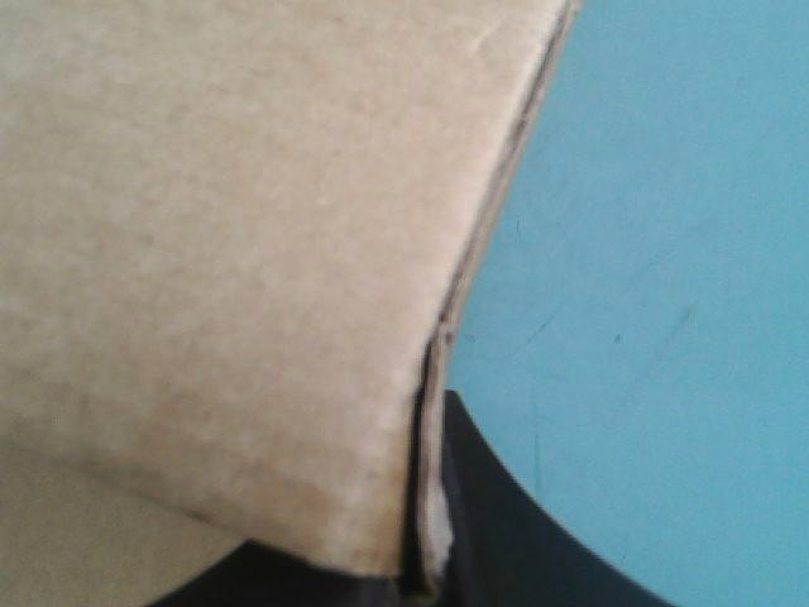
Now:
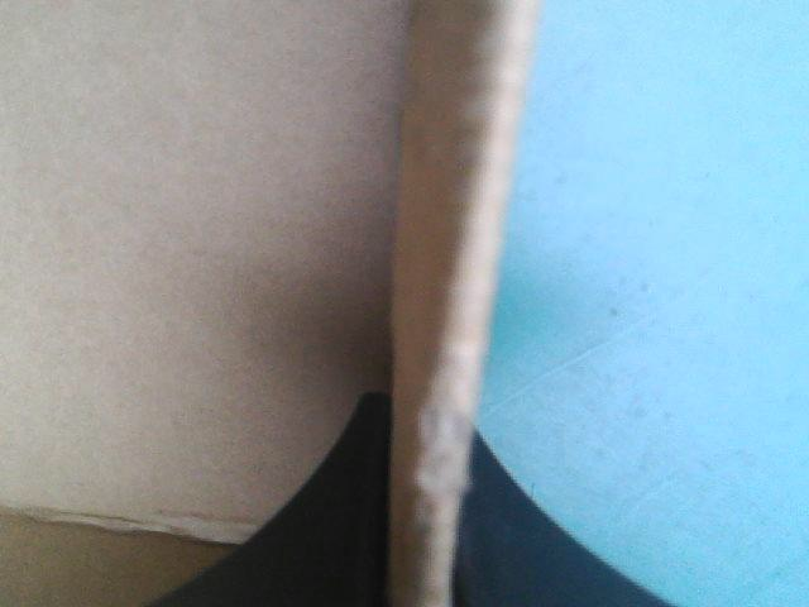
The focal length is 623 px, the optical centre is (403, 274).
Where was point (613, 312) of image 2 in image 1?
[551, 128]
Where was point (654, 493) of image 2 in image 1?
[584, 220]
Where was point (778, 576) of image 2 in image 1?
[658, 266]
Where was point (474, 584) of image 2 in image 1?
on the gripper
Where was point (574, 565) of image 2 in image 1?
on the gripper
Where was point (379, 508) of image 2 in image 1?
on the gripper
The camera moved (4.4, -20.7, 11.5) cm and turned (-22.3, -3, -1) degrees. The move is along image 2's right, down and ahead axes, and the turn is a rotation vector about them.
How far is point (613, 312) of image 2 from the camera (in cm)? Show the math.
In image 1: (551, 128)
Lens distortion: small
Corrected for the turn = (551, 128) rotated by (22.3, 3, 1) degrees = (625, -172)
Parallax in y = -172 - 312 = -484 px
Pixels from centre = -172 - 274 = -446 px
Depth = (focal length * move down - pixels from centre * move ahead) / parallax = (623 * (-20.7) - (-446) * 11.5) / (-484) = (-12896.1 - (-5129)) / (-484) = -7767.1 / (-484) = 16.0 cm
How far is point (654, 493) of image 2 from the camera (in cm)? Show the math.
In image 1: (584, 220)
Lens distortion: small
Corrected for the turn = (584, 220) rotated by (22.3, 3, 1) degrees = (648, -46)
Parallax in y = -46 - 493 = -539 px
Pixels from centre = -46 - 274 = -320 px
Depth = (focal length * move down - pixels from centre * move ahead) / parallax = (623 * (-20.7) - (-320) * 11.5) / (-539) = (-12896.1 - (-3680)) / (-539) = -9216.1 / (-539) = 17.1 cm
